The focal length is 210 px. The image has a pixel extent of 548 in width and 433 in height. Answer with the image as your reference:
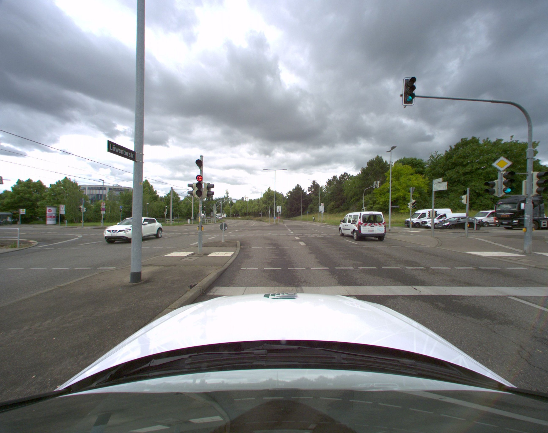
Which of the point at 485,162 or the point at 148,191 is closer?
the point at 485,162

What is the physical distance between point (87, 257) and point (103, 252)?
1398 millimetres

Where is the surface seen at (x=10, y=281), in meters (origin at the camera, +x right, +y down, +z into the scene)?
(-6.45, 1.57, 4.95)

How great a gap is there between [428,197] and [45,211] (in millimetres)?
90679

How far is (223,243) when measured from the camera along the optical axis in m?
10.7

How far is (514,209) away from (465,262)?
963 inches

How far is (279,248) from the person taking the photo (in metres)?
9.83

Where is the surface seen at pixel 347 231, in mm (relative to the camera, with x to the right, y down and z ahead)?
(4879, 1151, 14474)

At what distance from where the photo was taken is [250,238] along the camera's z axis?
1429 centimetres

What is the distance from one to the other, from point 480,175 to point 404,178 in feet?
48.9

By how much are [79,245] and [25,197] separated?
215 ft

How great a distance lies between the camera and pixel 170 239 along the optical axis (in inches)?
557

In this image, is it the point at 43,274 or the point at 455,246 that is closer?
the point at 43,274

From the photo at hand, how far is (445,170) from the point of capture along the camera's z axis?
46.5 meters

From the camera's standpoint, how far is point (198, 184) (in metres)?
7.87

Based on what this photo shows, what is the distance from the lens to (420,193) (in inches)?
1834

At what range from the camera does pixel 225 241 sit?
37.8ft

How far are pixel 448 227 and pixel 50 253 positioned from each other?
1236 inches

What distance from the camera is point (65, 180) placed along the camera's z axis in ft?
178

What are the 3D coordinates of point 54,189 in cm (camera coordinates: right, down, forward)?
(-5647, -649, 5180)

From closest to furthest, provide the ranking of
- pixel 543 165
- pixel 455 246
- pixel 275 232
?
1. pixel 455 246
2. pixel 275 232
3. pixel 543 165

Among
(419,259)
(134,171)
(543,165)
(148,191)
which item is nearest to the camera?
(134,171)

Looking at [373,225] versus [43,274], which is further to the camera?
[373,225]
